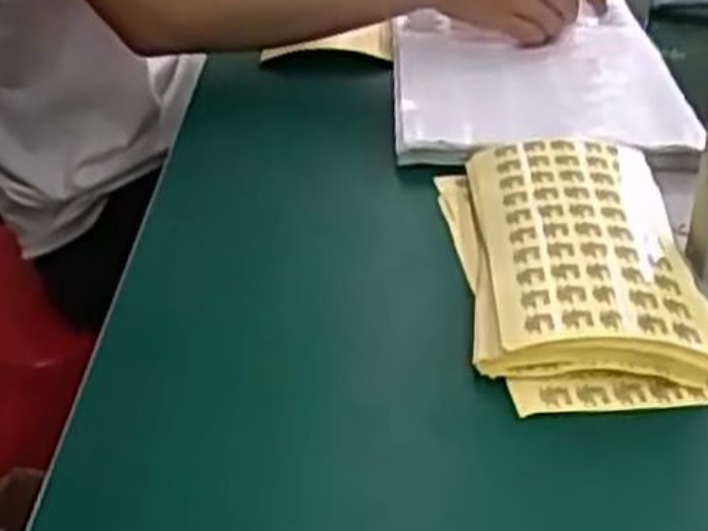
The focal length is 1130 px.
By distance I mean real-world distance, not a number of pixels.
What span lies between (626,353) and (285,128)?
1.364 ft

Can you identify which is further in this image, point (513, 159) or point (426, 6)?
point (426, 6)

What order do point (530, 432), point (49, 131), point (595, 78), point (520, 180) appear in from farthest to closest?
point (49, 131), point (595, 78), point (520, 180), point (530, 432)

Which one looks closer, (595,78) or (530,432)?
(530,432)

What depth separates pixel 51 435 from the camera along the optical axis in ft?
3.403

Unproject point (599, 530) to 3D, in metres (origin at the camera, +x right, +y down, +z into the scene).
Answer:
(0.114, 0.123, 0.516)

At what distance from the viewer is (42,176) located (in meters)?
0.961

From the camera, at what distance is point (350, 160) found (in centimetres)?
80.6

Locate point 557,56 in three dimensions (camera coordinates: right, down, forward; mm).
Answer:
(154, -157, 855)

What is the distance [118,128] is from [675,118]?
0.441 meters

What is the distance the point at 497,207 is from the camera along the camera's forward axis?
0.664m

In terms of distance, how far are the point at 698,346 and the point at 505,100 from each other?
0.426 metres

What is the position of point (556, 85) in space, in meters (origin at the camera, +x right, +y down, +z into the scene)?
(0.154, -0.137, 0.863)

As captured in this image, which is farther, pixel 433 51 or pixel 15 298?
pixel 15 298

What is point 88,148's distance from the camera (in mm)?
917

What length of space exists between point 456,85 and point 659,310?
40.8 cm

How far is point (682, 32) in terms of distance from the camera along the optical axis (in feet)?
3.251

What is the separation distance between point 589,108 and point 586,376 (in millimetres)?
428

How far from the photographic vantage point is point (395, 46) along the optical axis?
86.4 centimetres

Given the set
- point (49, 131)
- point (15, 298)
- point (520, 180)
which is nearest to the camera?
point (520, 180)

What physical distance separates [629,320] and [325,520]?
0.614 feet

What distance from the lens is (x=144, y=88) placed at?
89.5 cm

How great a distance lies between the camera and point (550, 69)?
0.843 metres
